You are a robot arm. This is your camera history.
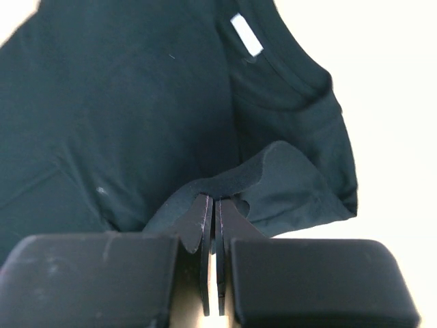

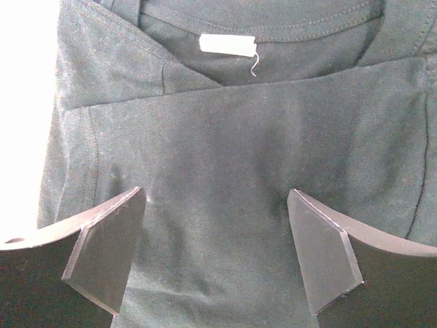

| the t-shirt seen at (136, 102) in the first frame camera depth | 272 mm |
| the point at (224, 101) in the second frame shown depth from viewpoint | 148 mm |
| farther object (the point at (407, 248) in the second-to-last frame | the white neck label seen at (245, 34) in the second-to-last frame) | The point at (407, 248) in the second-to-last frame |
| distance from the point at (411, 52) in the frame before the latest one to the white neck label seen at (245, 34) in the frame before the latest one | 134 mm |
